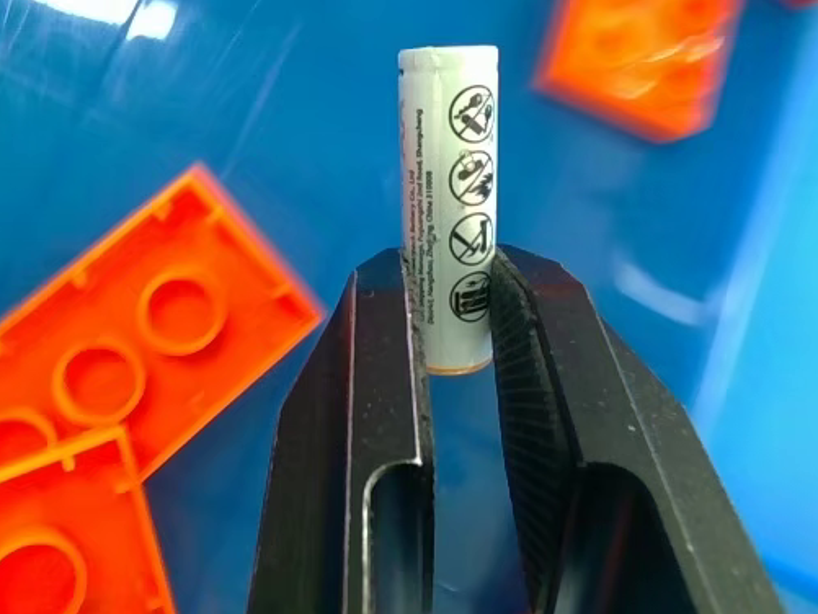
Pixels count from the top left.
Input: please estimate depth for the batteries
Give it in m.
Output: The camera is 0.092 meters from the batteries.
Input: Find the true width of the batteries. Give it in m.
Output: The batteries: about 0.014 meters.
